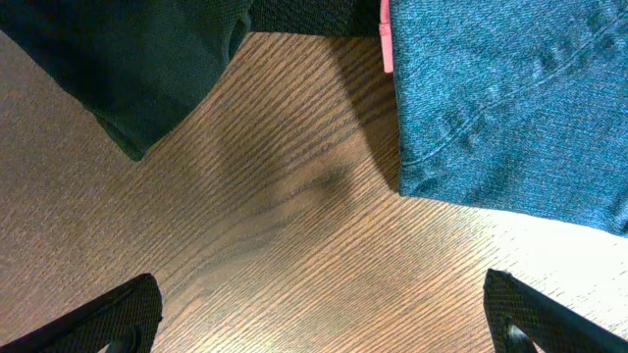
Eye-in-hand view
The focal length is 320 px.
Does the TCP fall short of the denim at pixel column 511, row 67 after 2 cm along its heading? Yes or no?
yes
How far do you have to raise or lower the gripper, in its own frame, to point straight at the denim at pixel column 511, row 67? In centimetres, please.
up: 5.9 cm
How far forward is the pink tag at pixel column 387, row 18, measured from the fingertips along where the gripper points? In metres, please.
around 0.051 m
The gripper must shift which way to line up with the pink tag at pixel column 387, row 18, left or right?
right
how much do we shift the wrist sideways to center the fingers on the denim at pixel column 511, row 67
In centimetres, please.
right: 7.5 cm
